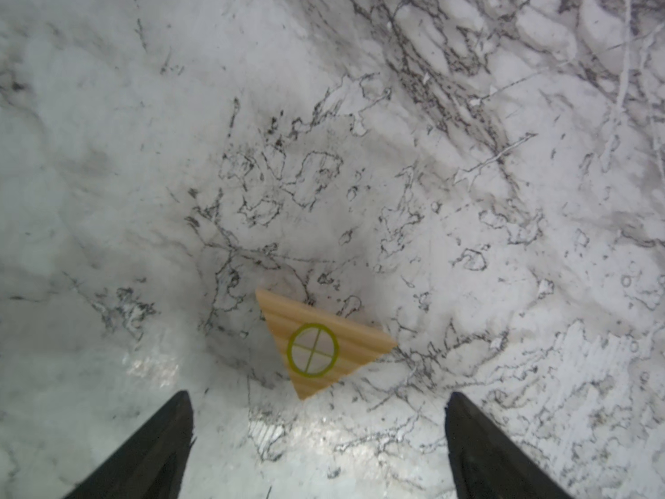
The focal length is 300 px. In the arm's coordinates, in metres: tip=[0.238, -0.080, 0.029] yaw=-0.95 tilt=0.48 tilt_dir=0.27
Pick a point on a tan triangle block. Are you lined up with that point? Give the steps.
Tan triangle block: pixel (336, 345)
Where the gripper would land: (308, 390)
Gap right in the image ~ 0.010 m
Gap up in the image ~ 0.014 m
Image right, in the arm's axes = (cos(yaw), sin(yaw)) = (cos(-0.95), sin(-0.95)) = (0.582, -0.813)
Image up, in the arm's axes = (-sin(yaw), cos(yaw)) = (0.813, 0.582)
Move = gap right * image right + gap up * image up = 0.010 * (0.582, -0.813) + 0.014 * (0.813, 0.582) = (0.017, 0.000) m
Target = tip + move = (0.238, -0.080) + (0.017, 0.000) = (0.255, -0.080) m
Length of the move = sqrt(0.017**2 + 0.000**2) = 0.017 m
Lined up (within 0.02 m)? 0.017 < 0.02, so yes
